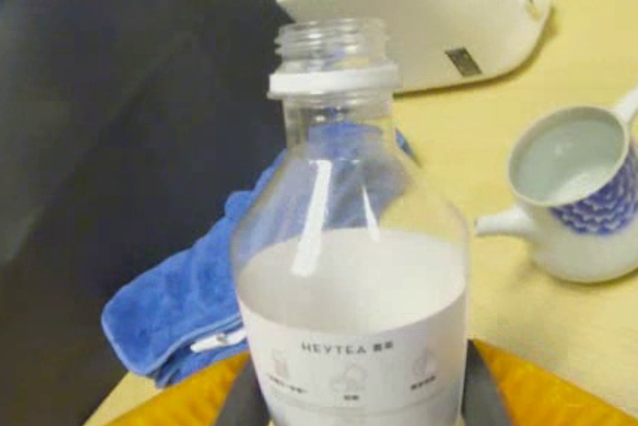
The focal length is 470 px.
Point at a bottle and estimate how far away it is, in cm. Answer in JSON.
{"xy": [352, 234], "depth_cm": 9.6}
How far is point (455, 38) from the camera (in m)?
0.35
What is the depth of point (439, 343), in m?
0.10
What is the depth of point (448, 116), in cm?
40.5
